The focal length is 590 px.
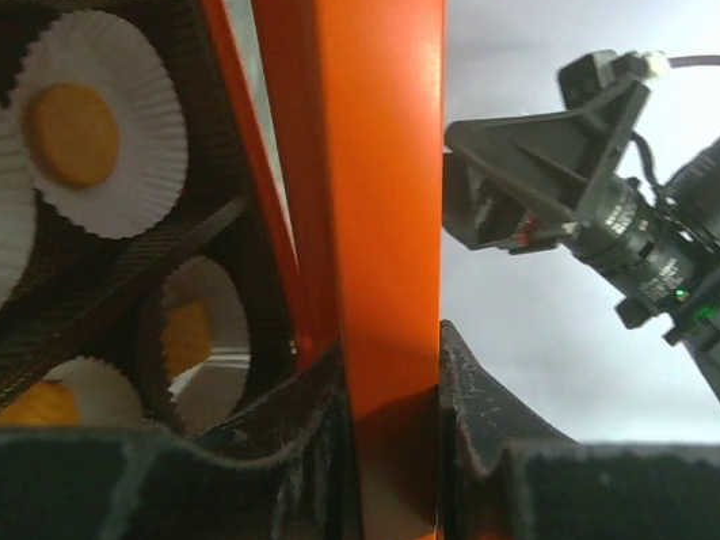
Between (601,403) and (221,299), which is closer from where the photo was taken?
(221,299)

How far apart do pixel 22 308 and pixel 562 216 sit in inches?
9.60

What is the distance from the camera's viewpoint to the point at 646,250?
35.5 cm

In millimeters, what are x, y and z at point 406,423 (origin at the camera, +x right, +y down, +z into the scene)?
(7, 22, 82)

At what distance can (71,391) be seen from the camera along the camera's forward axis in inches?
9.21

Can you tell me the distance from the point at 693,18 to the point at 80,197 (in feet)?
1.835

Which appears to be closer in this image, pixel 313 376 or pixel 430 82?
pixel 430 82

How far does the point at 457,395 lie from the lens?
0.091 meters

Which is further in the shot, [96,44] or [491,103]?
[491,103]

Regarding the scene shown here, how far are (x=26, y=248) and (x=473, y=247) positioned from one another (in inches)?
10.11

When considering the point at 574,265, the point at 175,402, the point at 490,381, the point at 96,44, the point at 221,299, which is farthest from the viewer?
the point at 574,265

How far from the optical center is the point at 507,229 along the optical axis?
1.186 feet

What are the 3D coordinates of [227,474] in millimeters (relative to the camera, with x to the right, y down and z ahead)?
(-8, 12, 35)

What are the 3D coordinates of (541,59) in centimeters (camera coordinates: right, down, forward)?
(18.7, -21.7, 57.8)

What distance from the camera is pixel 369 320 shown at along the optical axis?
0.293 feet

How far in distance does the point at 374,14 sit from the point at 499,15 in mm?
570

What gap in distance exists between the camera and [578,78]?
15.68 inches

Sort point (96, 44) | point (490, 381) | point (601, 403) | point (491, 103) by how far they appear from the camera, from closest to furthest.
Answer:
point (490, 381) → point (96, 44) → point (491, 103) → point (601, 403)

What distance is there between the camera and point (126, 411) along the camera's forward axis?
26.5 cm

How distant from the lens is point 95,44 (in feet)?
0.847

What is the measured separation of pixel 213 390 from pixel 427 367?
0.250 meters

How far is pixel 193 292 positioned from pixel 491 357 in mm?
507

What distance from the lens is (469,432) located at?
7.8cm
